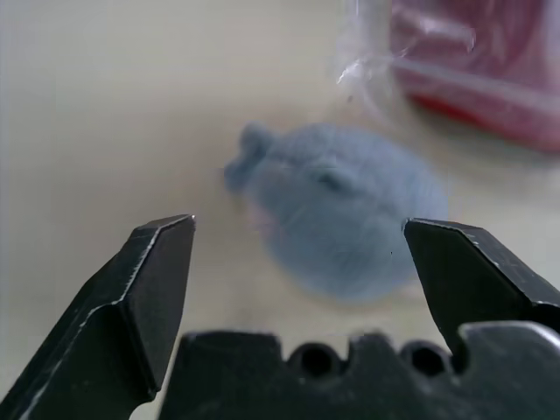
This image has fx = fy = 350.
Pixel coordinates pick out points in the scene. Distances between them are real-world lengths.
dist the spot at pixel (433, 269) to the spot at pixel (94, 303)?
0.078 metres or so.
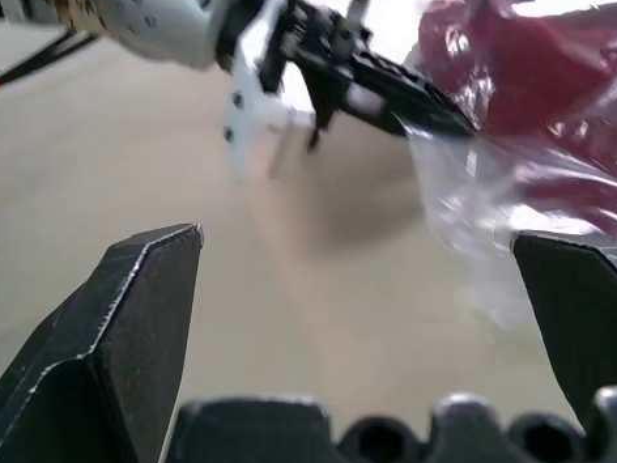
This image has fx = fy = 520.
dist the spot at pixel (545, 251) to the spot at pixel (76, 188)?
0.261 metres or so.
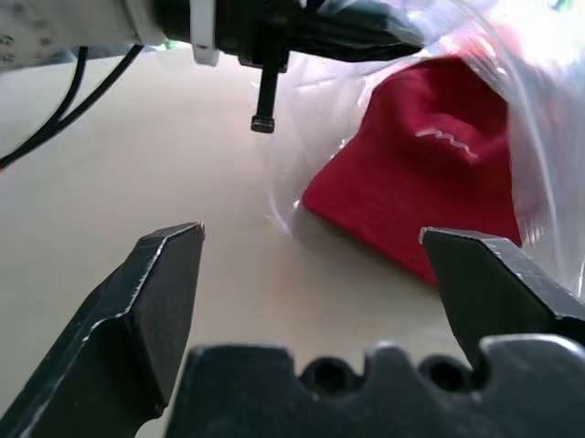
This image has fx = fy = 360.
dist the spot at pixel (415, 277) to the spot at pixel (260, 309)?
0.095 metres or so.
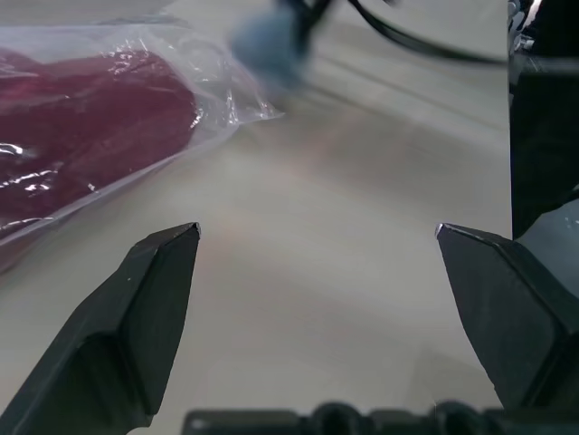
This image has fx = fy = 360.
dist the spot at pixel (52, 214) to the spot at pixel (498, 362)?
0.179 metres or so.
